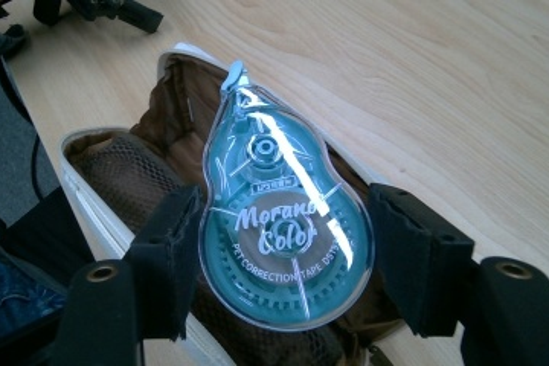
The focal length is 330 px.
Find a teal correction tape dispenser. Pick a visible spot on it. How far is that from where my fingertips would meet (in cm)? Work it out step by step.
Where the fingertips would meet: pixel (281, 202), depth: about 11.2 cm
Teal correction tape dispenser: pixel (284, 229), depth: about 8.0 cm
Ahead = object depth - fingertip depth = 8.0 - 11.2 = -3.2 cm
Right of the fingertips: about -0.2 cm
Down from the fingertips: about 0.5 cm
Total distance = sqrt(ahead^2 + right^2 + down^2) = sqrt((-3.2)^2 + (-0.2)^2 + 0.5^2) = 3.2 cm
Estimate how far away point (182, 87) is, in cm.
24.1
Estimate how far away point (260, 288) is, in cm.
8.0
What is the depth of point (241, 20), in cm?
34.8
